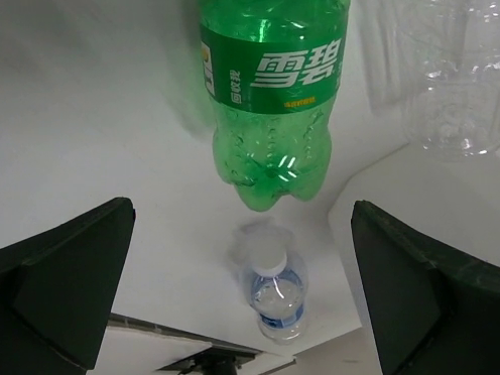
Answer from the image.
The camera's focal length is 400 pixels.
Query: Quick check: is the green bottle near (272,69) left or right of the hand in the frame?
Result: right
Query: Which is true of the unlabelled bottle near (464,28) compared with the green bottle near (272,69): it is farther from the camera, or it is closer to the camera?
Result: farther
Query: Horizontally, is the gripper to the left or right of the unlabelled bottle near (464,28) in the frame?
Result: left
